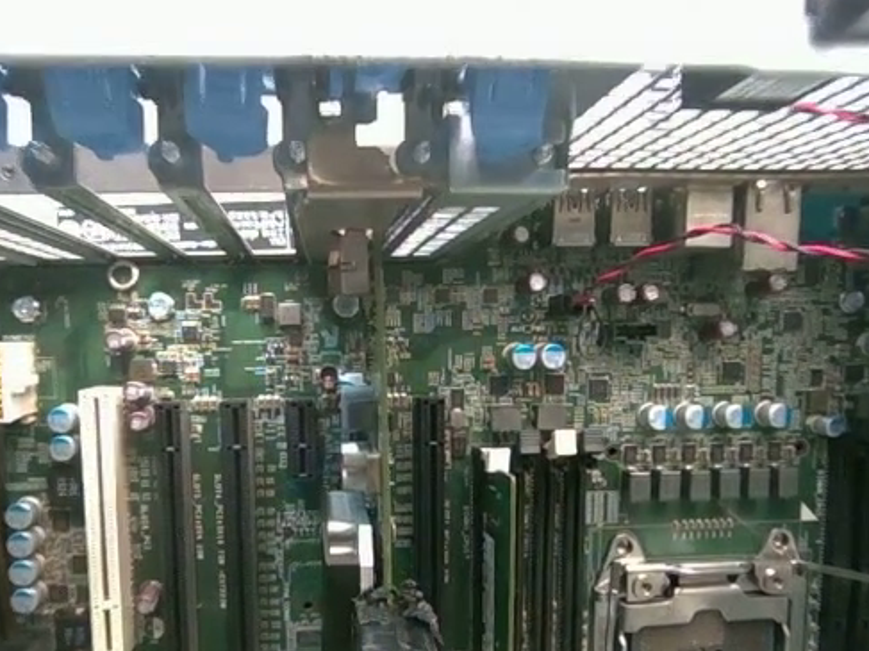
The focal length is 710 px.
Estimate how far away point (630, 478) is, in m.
0.232
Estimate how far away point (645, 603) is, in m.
0.235
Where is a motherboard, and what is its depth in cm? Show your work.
Pixel: (570, 455)
Opposite edges: (8, 461), (825, 483)
Size in pixels = sqrt((825 - 8)**2 + (483 - 461)**2) = 817 px
True size ~ 27.4 cm
Depth = focal length * true size / size in pixels = 710 * 27.4 / 817 = 23.8 cm
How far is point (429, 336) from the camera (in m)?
0.228
